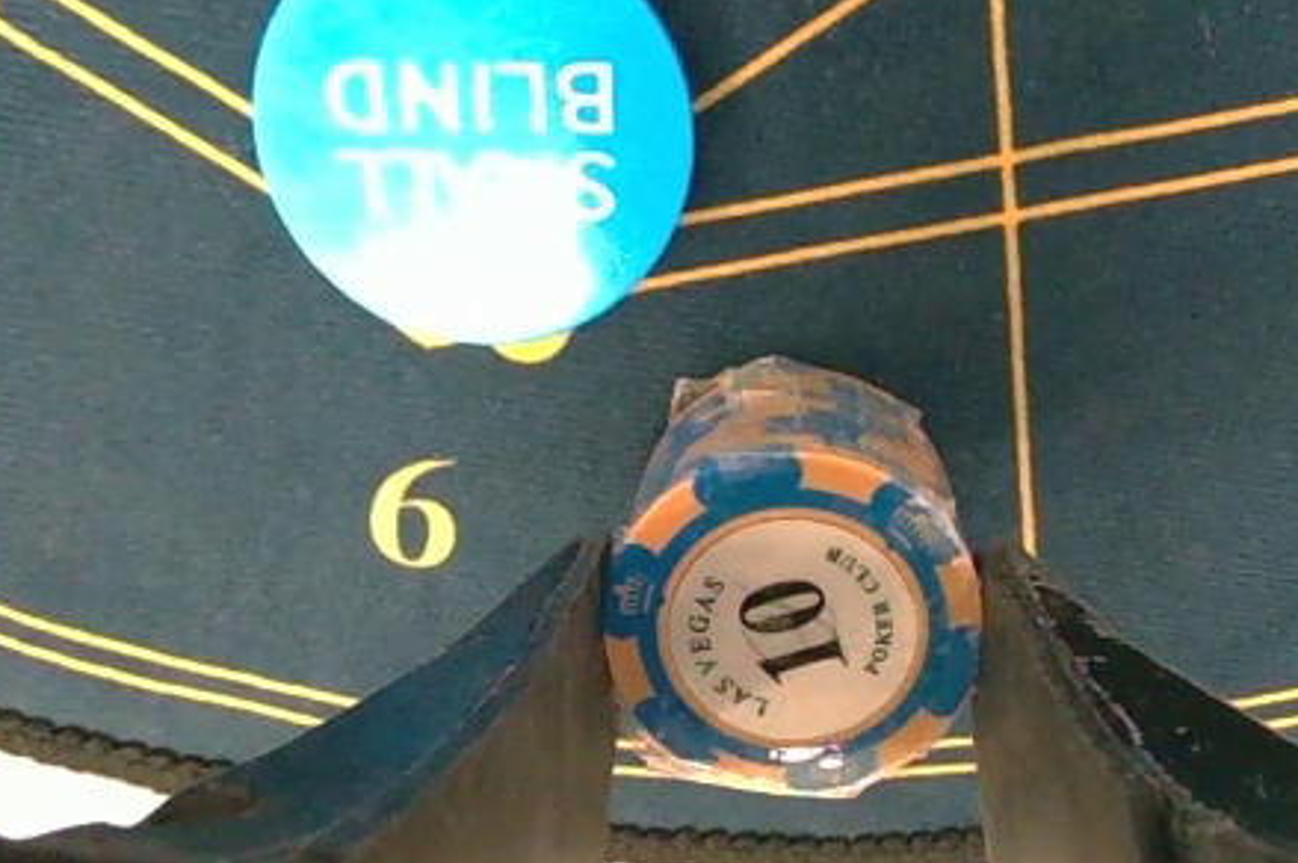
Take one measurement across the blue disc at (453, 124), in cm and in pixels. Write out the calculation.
Actual size ~ 4.9 cm
Edges: (255, 124), (690, 124)
Apparent size = 690 - 255 = 435 px
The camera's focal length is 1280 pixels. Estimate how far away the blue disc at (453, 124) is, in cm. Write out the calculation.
Depth = focal length * actual size / apparent size = 1280 * 4.9 / 435 = 14.4 cm
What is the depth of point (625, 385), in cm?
16.3
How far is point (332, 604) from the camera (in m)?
0.173
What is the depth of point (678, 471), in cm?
13.2
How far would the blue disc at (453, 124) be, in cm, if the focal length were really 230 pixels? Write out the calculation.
Depth = focal length * actual size / apparent size = 230 * 4.9 / 435 = 2.6 cm
